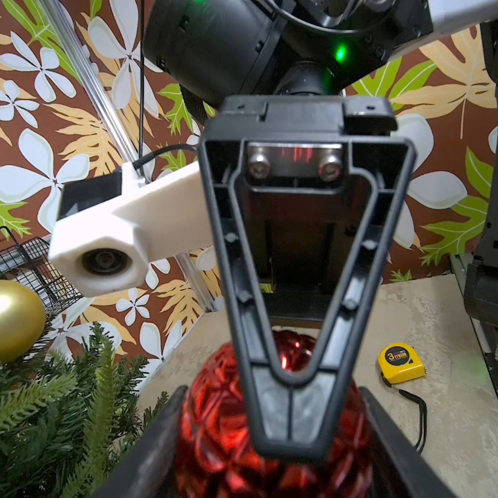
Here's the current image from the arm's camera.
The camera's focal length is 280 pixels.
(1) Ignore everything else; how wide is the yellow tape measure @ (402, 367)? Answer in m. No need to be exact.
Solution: 0.06 m.
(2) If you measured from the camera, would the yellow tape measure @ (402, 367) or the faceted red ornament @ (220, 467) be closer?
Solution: The faceted red ornament.
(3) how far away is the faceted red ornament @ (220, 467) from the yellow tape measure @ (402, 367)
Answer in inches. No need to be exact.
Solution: 16 in.
